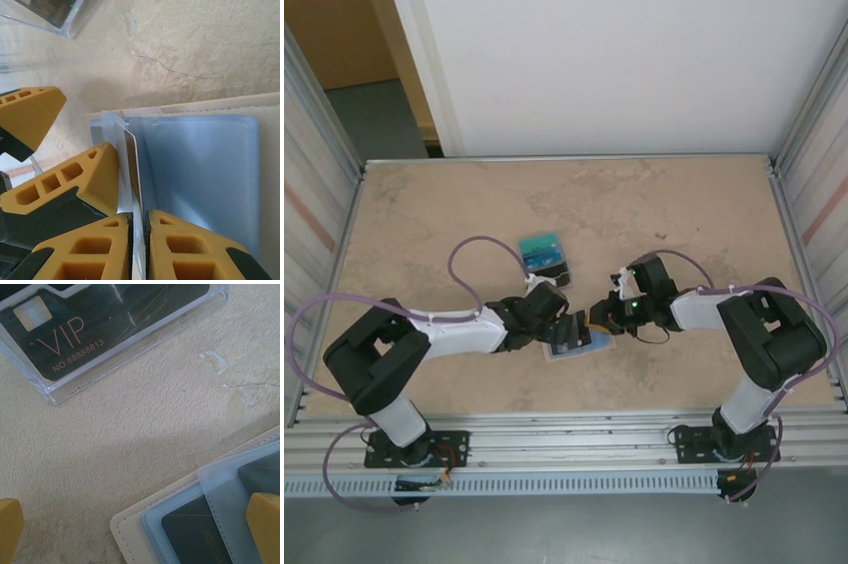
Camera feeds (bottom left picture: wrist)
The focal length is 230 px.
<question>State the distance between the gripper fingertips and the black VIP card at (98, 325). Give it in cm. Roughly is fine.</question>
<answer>7 cm in a straight line.</answer>
